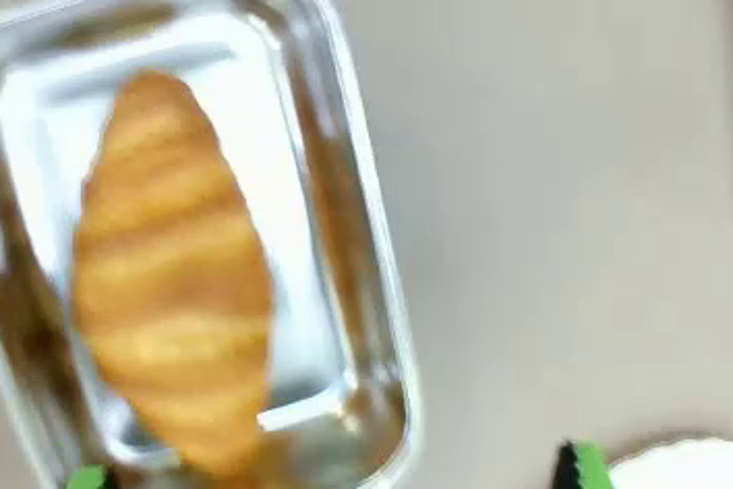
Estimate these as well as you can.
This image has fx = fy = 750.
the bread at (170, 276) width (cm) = 6
